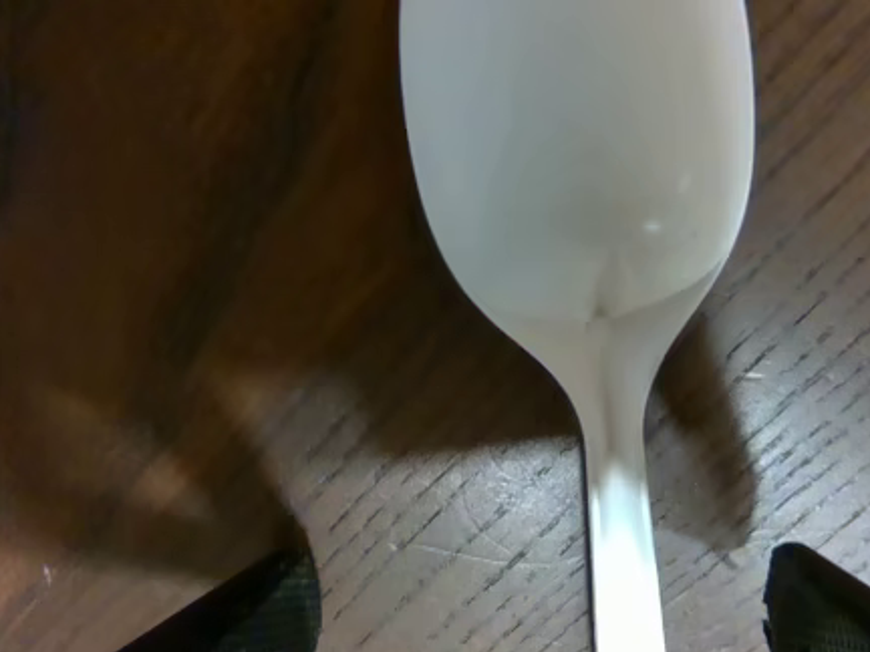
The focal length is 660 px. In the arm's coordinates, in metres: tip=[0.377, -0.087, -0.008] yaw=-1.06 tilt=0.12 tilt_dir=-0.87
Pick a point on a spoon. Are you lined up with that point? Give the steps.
Spoon: at (578, 99)
Going straight down, the gripper lands at: (524, 571)
Offset right in the image ~ 0.005 m
Offset up in the image ~ 0.068 m
Image right, in the arm's axes = (cos(yaw), sin(yaw)) = (cos(-1.06), sin(-1.06)) = (0.489, -0.872)
Image up, in the arm's axes = (-sin(yaw), cos(yaw)) = (0.872, 0.489)
Move = offset right * image right + offset up * image up = 0.005 * (0.489, -0.872) + 0.068 * (0.872, 0.489) = (0.062, 0.029) m
New position = tip + move = (0.377, -0.087) + (0.062, 0.029) = (0.439, -0.058) m
Length of the move = sqrt(0.062**2 + 0.029**2) = 0.068 m
Lined up (within 0.02 m)? 0.068 >= 0.02, so no
